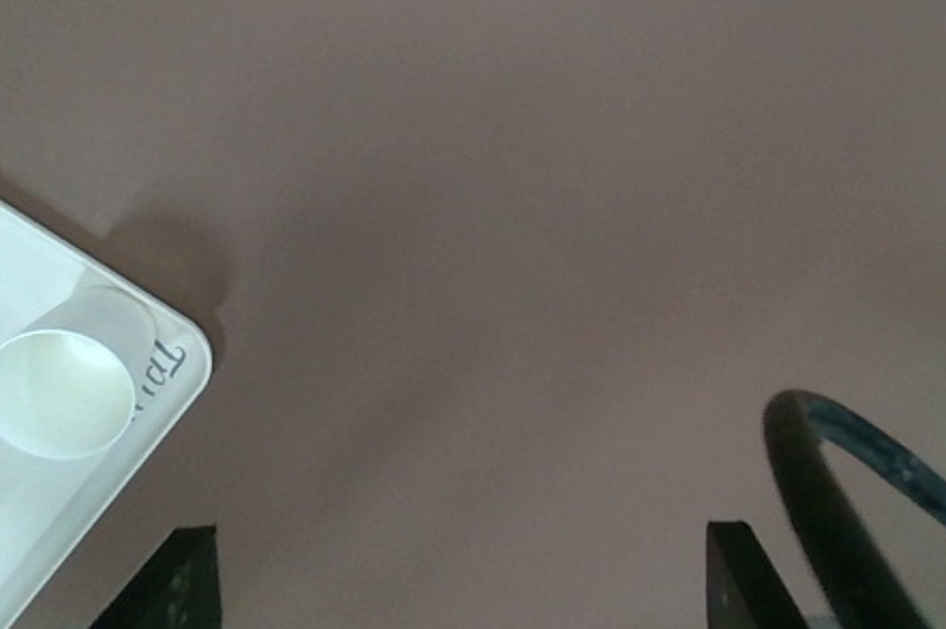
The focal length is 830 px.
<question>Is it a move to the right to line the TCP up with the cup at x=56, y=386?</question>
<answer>No</answer>
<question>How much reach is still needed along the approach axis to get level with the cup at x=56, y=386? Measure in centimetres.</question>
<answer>31.2 centimetres</answer>
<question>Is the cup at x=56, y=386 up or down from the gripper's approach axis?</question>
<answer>Down</answer>
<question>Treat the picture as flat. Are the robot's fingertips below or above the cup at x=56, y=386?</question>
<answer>Below</answer>
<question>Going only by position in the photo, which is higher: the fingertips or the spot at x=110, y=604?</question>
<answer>The fingertips</answer>
